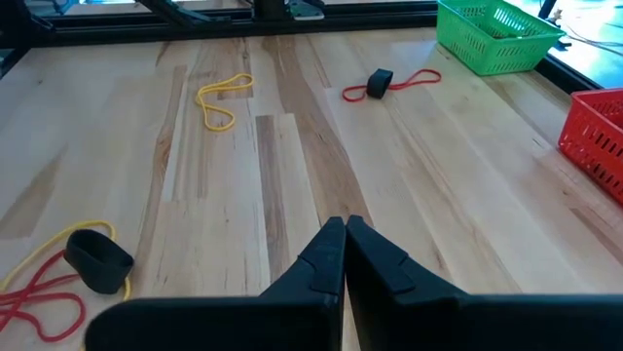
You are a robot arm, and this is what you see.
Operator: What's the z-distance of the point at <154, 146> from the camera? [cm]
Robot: I'd estimate 32.1 centimeters.
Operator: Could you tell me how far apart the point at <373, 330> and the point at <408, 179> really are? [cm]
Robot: About 24.1 centimeters.
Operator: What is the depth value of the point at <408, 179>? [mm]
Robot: Around 298 millimeters.
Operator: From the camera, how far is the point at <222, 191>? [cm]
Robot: Around 28.2 centimeters.
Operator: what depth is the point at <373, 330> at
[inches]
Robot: About 2.8 inches from the camera.
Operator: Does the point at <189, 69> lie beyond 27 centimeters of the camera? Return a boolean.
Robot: True
